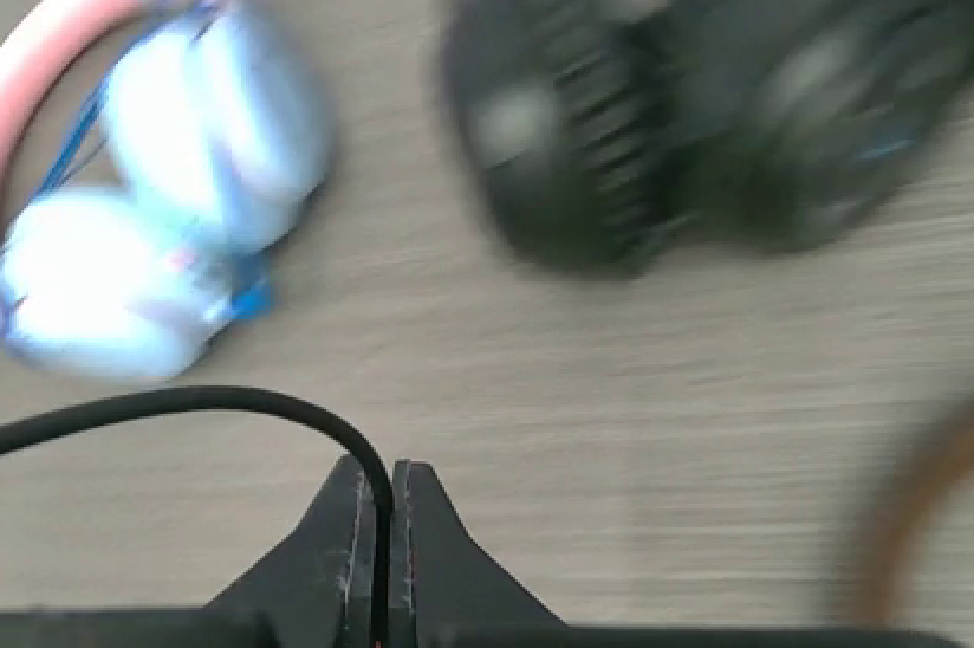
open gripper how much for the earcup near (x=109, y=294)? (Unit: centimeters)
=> Around 8.8 centimeters, I'd say.
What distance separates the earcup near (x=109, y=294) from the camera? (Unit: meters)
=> The earcup near (x=109, y=294) sits about 0.325 meters away.
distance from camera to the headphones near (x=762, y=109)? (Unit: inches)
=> I'd estimate 8.9 inches.
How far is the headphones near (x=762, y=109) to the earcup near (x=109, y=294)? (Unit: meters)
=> Looks like 0.219 meters.
